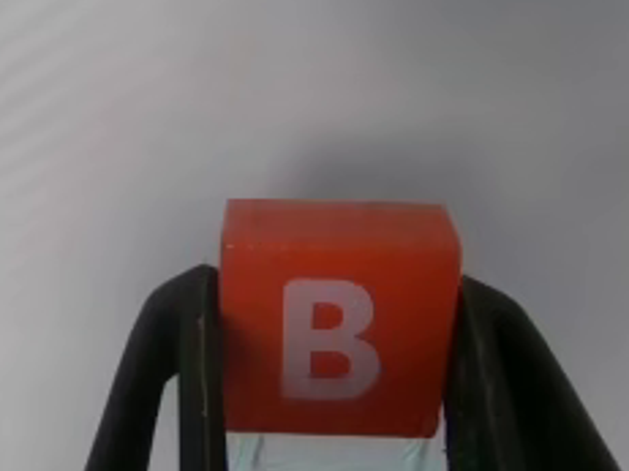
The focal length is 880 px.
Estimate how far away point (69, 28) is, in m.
0.15
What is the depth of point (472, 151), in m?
0.17
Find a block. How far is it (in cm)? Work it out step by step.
Pixel: (336, 268)
Edge pixels: (222, 316), (454, 321)
Size in pixels = √((454 − 222)² + (321 − 316)²) = 232 px
True size ≈ 2.9 cm
Depth = focal length × true size / size in pixels = 880 × 2.9 / 232 = 11.0 cm
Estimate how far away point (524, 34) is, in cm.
15.3
